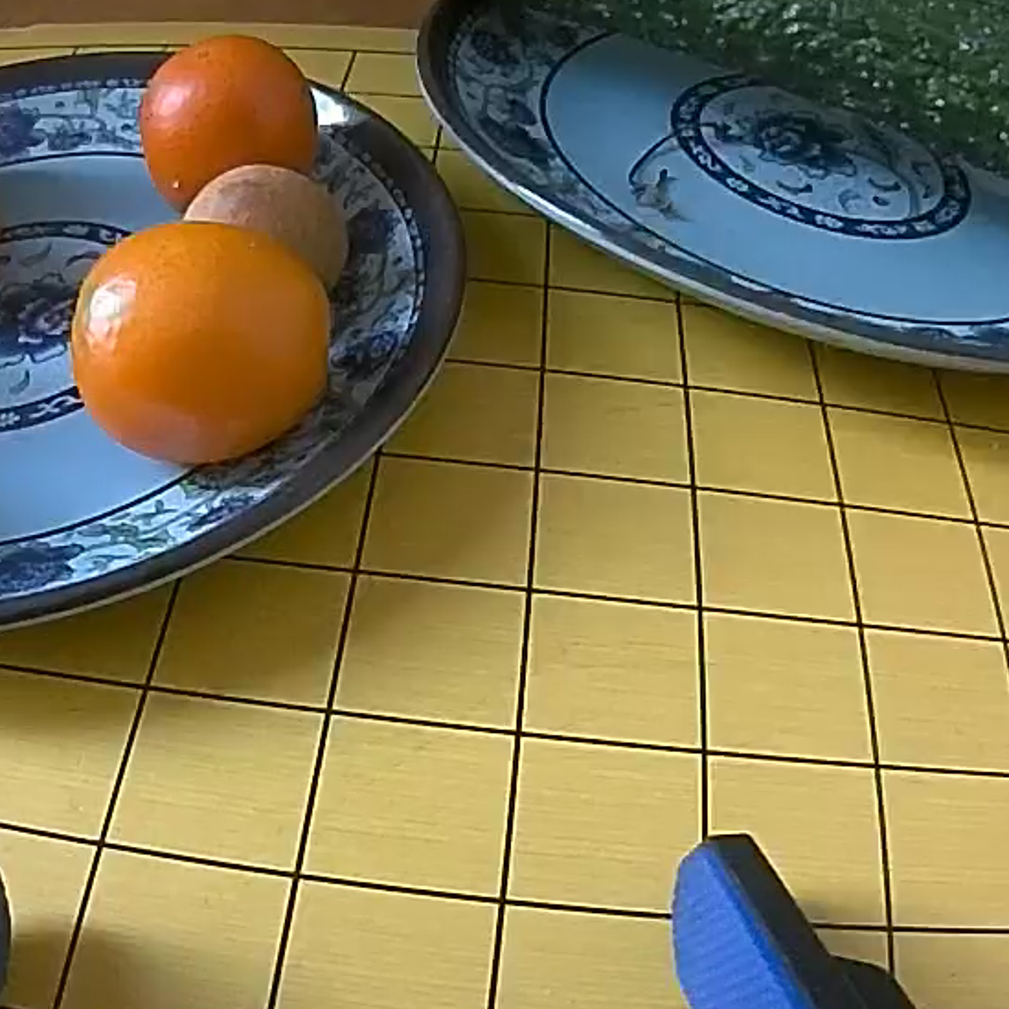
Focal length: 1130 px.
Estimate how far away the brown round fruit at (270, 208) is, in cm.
16.9
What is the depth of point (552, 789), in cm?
13.2
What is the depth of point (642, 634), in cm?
14.5
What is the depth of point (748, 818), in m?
0.13
